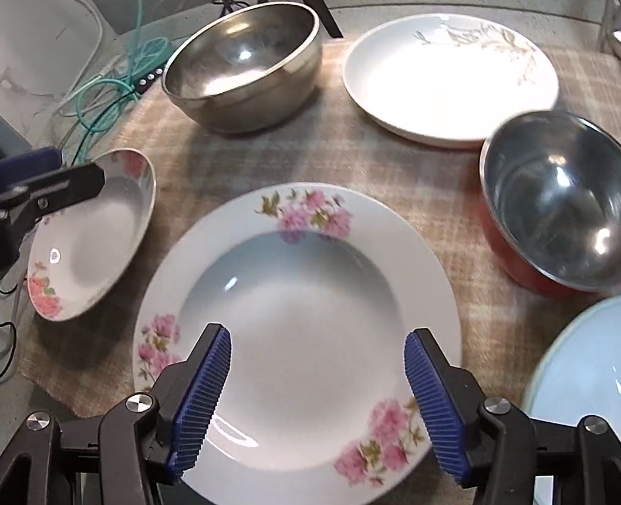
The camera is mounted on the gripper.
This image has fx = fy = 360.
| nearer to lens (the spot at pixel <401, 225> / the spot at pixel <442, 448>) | the spot at pixel <442, 448> |
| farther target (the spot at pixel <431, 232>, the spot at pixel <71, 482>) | the spot at pixel <431, 232> |
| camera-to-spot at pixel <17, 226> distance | 10 cm |
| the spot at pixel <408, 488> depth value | 16 cm |
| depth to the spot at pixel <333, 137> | 28 cm |
